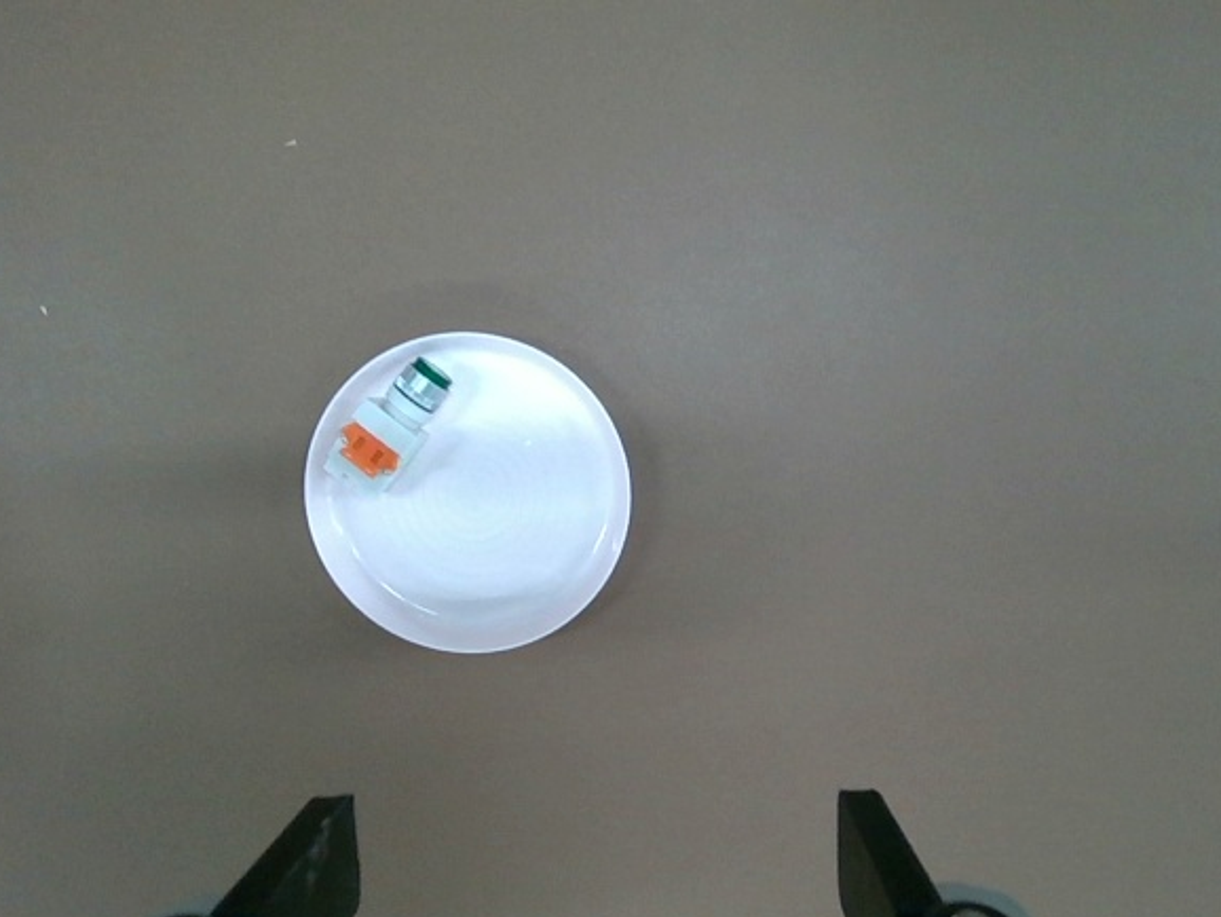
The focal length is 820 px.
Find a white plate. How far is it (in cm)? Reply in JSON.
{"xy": [493, 539], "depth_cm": 48.0}
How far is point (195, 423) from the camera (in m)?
0.46
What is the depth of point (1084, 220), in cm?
47.0
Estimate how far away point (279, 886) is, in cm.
11.8
